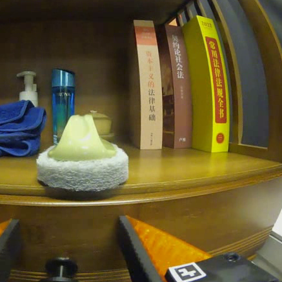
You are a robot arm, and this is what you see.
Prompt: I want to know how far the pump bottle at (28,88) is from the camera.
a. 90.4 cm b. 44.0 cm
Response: b

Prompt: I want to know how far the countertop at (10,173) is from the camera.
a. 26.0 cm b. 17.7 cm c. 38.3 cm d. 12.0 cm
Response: b

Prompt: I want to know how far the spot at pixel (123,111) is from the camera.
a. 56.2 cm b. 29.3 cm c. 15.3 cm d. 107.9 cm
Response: a

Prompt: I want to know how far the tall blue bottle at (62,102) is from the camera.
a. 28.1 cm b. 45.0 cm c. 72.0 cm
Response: b

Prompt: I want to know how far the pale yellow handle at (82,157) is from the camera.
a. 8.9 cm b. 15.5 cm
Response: b

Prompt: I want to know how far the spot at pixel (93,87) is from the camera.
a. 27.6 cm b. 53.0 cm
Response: b

